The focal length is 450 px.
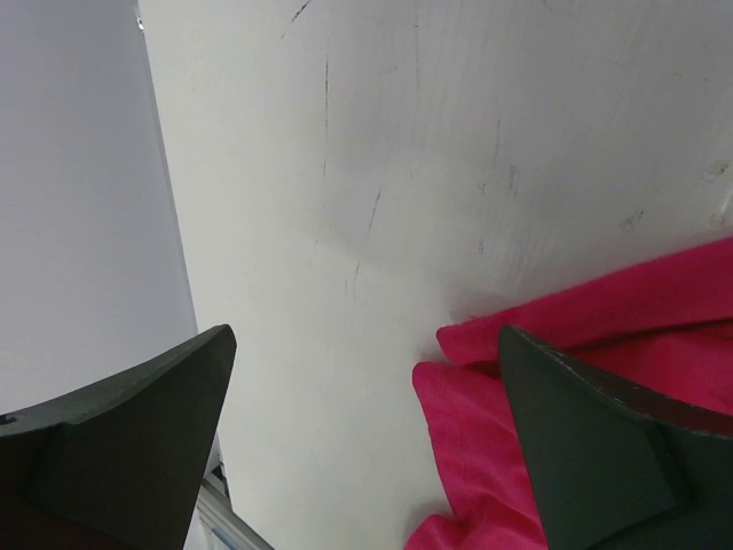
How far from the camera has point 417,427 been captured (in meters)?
0.227

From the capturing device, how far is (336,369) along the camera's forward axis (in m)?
0.249

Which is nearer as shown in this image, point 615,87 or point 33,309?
point 615,87

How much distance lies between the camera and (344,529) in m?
0.344

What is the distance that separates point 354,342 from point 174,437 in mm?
128

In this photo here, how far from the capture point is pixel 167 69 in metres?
0.220

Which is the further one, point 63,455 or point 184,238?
point 184,238

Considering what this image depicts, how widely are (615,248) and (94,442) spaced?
0.136 meters

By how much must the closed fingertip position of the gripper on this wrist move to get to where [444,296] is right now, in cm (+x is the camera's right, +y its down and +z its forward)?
(3.2, -1.2, 2.9)

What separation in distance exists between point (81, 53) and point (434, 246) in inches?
9.16

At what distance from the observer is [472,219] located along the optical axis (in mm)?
155

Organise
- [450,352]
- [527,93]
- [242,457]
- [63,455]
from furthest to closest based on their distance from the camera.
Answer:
[242,457]
[450,352]
[527,93]
[63,455]

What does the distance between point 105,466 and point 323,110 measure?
14.0 centimetres

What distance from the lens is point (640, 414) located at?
75 mm

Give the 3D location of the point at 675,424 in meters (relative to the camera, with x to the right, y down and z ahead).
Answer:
(0.047, 0.022, 0.068)

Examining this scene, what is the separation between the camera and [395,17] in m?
0.139

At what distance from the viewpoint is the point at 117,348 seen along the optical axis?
365 millimetres

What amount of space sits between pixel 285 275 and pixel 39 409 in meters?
0.159

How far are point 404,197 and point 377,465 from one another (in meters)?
0.174

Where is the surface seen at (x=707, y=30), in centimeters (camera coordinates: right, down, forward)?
(7.4, -5.5, 9.8)

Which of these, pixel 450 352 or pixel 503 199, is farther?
pixel 450 352

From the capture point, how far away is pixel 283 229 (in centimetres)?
22.1

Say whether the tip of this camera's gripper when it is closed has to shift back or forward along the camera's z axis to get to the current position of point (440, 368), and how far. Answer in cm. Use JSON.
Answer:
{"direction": "forward", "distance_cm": 4.2}

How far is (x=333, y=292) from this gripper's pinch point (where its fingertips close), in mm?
73

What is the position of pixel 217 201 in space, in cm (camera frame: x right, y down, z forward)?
(-8.3, -4.4, 24.5)

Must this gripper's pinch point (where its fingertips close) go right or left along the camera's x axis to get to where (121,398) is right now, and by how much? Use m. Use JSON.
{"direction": "left", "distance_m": 0.046}

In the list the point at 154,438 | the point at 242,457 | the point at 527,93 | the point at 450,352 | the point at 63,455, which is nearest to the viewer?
the point at 63,455
